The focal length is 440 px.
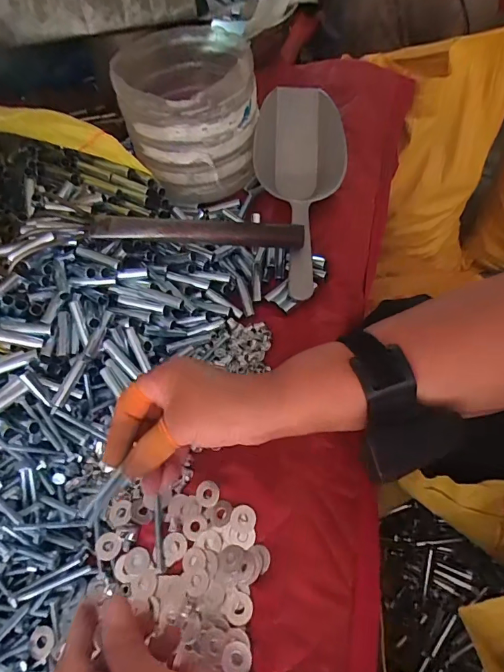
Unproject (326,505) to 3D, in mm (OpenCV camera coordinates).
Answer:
(60, 137, 352)

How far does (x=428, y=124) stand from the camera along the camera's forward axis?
0.70 metres

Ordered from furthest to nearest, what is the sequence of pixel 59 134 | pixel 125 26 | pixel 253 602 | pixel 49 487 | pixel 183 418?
pixel 125 26
pixel 59 134
pixel 49 487
pixel 253 602
pixel 183 418

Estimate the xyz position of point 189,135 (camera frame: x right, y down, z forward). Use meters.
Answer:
(-0.066, -0.212, 0.461)

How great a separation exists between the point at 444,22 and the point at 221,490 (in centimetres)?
97.6

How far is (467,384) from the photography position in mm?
300

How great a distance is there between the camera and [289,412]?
295 millimetres

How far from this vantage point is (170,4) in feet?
1.81

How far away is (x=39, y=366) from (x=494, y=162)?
1.16 meters

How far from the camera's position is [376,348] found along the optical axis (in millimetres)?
305

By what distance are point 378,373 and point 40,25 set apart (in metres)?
0.58

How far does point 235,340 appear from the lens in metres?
0.45

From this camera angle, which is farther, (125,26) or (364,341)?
(125,26)

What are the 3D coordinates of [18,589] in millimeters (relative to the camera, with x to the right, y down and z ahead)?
(-194, 210, 362)

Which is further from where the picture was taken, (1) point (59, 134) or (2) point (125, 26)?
(2) point (125, 26)

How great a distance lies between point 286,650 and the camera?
0.999ft

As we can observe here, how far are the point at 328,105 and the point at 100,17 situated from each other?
12.01 inches

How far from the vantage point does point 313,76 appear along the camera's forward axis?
667mm

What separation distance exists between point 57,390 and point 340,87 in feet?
1.93

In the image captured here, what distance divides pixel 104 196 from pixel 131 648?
1.330ft

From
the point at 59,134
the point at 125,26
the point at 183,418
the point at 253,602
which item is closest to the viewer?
the point at 183,418

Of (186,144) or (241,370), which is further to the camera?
(186,144)

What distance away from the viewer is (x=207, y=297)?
472mm
